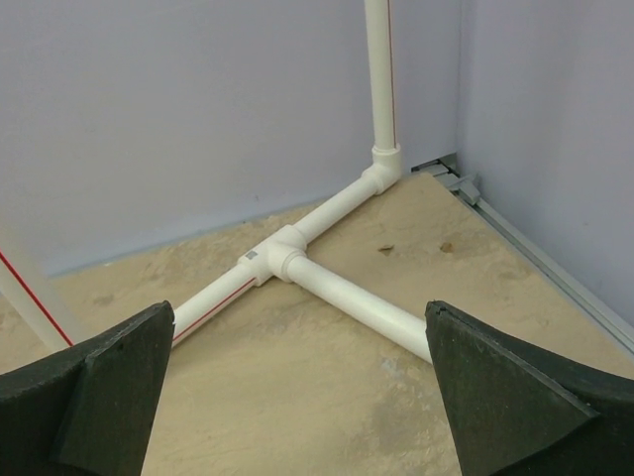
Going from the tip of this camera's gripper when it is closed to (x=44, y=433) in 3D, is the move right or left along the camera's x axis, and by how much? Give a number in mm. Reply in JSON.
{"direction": "left", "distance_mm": 43}

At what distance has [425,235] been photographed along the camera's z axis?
0.451 meters

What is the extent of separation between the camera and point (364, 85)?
512 mm

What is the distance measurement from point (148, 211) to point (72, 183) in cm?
8.8

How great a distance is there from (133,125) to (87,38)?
0.303ft

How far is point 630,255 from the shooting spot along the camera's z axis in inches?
13.73

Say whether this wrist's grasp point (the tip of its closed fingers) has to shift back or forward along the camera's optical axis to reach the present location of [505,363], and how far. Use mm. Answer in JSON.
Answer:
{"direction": "back", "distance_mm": 53}

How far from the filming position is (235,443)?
11.61 inches

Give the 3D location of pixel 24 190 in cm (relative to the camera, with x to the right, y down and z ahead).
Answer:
(-33.0, -5.3, 47.1)

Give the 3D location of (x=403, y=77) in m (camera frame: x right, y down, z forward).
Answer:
(0.104, -0.193, 0.525)

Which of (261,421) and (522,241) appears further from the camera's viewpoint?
(522,241)

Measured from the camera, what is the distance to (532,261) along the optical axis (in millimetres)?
424

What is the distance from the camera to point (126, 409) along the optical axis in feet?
0.358

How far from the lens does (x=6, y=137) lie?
1.437 ft

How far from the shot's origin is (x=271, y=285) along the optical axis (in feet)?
1.395

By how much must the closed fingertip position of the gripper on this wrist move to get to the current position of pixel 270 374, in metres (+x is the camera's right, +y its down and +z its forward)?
(-0.030, 0.079, 0.190)

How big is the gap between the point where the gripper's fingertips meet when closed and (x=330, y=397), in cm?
18.9

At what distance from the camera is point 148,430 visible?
0.126 metres

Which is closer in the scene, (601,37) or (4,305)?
(601,37)

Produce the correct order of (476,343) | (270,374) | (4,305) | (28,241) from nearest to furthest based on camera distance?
(476,343) < (270,374) < (4,305) < (28,241)

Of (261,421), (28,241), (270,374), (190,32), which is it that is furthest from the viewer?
(28,241)

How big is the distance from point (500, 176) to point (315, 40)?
25.8 centimetres

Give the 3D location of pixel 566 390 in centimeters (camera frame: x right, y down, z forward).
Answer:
(4.4, 2.7, 7.6)

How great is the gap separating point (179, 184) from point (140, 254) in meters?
0.096

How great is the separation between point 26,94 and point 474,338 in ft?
1.596

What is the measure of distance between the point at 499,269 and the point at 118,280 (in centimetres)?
39.8
